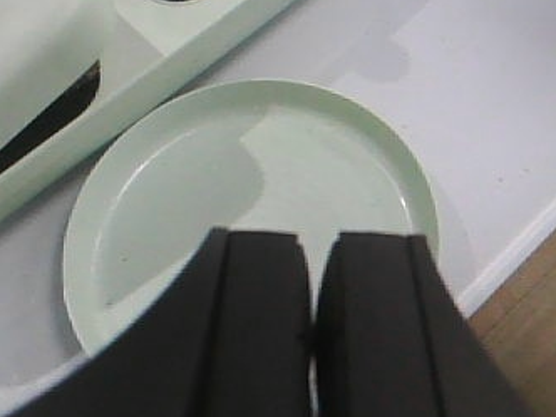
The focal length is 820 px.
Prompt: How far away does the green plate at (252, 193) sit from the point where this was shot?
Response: 43.2 cm.

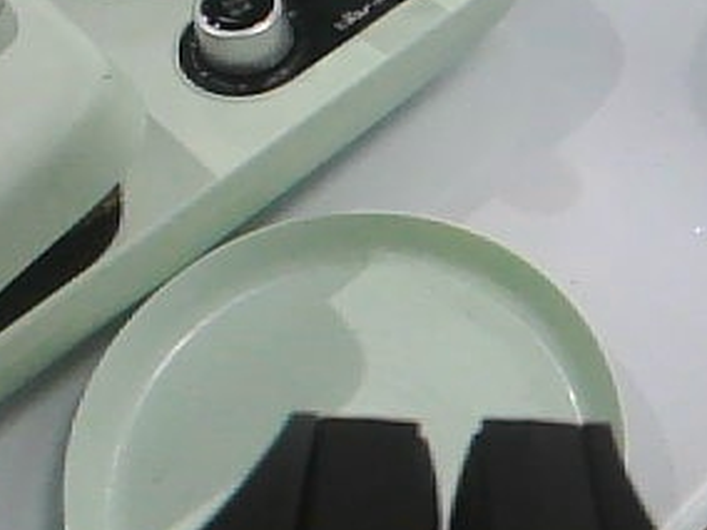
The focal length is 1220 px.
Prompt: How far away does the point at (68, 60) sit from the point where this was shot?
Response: 36.4 cm.

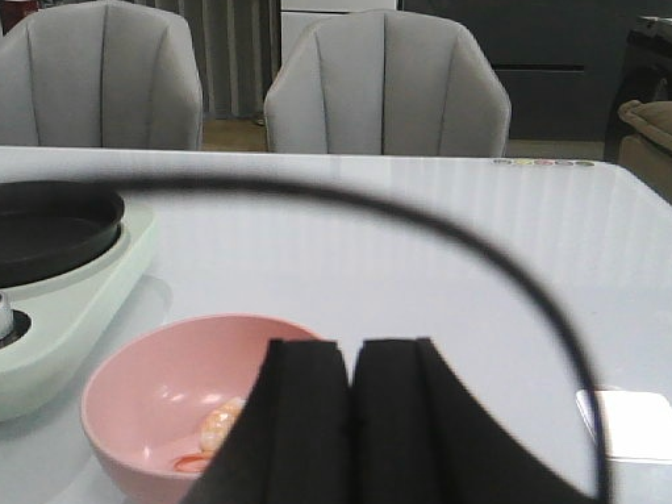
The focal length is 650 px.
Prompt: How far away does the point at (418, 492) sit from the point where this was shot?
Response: 8.1 cm.

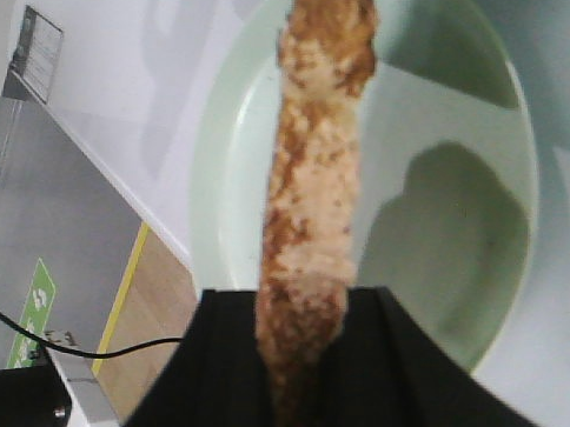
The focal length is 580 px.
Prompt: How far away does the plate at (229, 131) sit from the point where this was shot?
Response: 29.6 cm.

